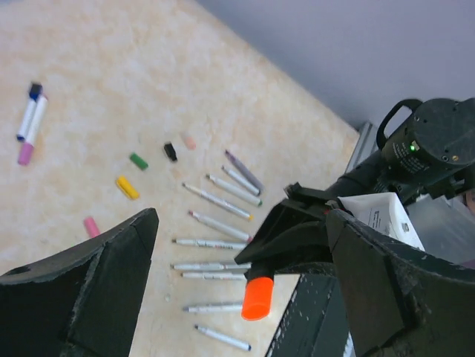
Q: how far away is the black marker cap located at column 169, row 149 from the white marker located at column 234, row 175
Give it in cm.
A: approximately 12.5 centimetres
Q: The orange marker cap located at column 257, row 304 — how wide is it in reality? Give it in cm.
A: approximately 2.3 centimetres
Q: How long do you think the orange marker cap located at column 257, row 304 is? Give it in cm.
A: approximately 3.7 centimetres
